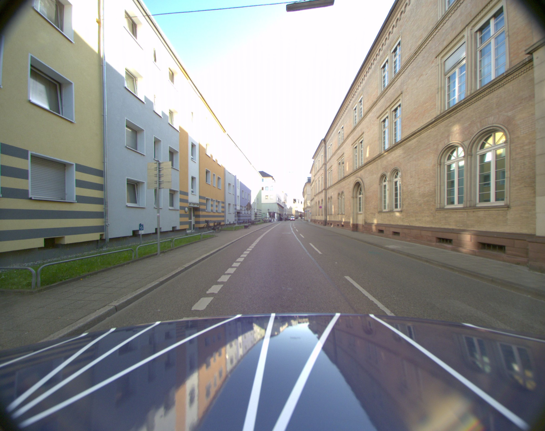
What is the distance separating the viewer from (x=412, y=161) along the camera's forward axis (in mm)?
10359

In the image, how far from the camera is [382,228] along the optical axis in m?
13.3

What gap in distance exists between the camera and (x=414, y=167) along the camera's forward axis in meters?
10.2

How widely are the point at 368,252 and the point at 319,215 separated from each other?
27084 mm

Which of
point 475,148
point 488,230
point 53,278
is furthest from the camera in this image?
point 475,148

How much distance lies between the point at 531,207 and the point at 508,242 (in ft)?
3.85

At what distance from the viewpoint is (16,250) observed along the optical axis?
516cm

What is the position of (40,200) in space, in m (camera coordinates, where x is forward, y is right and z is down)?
(5.93, -7.23, -0.53)

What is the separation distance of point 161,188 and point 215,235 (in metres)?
9.05

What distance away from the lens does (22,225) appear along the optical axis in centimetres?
530

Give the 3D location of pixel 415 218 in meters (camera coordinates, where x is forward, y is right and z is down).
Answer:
(10.19, 7.58, 0.05)

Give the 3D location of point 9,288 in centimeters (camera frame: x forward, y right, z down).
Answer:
(388, -535, 144)

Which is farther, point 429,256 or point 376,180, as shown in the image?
point 376,180

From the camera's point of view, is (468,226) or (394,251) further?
(394,251)

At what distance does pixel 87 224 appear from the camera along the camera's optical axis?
23.5 feet

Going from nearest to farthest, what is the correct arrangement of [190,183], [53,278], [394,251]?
[53,278], [394,251], [190,183]

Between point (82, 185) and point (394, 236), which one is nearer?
point (82, 185)

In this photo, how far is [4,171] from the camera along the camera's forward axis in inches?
195

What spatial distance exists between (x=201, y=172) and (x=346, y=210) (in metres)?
15.6

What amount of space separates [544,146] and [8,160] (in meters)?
13.8

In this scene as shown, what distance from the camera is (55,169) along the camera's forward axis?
6382 millimetres

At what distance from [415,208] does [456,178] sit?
101 inches

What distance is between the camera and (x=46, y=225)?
5877 millimetres
